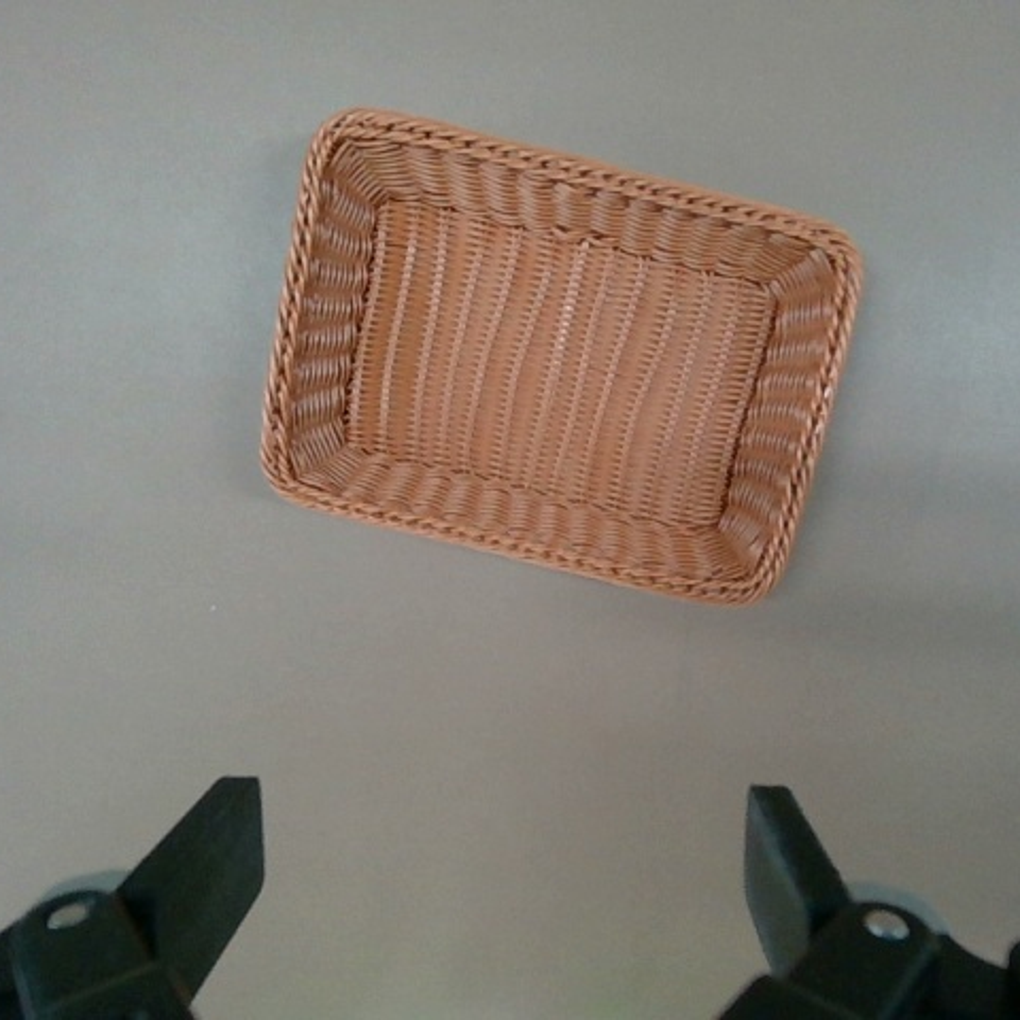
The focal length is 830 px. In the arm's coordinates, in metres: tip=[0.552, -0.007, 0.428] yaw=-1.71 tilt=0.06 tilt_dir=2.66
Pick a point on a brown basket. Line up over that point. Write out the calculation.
Brown basket: at (553, 360)
Spot straight below the gripper: (554, 524)
Error right in the picture ≈ 0.001 m
Error up in the picture ≈ 0.111 m
Picture right, in the arm's axes = (cos(yaw), sin(yaw)) = (cos(-1.71), sin(-1.71)) = (-0.139, -0.990)
Picture up, in the arm's axes = (-sin(yaw), cos(yaw)) = (0.990, -0.139)
Move = error right × picture right + error up × picture up = 0.001 × (-0.139, -0.990) + 0.111 × (0.990, -0.139) = (0.110, -0.016) m
Goal = tip + move = (0.552, -0.007) + (0.110, -0.016) = (0.662, -0.023) m
Length of the move = √(0.110² + (-0.016)²) = 0.111 m
Lined up already (within 0.02 m)? 0.111 ≥ 0.02, so no
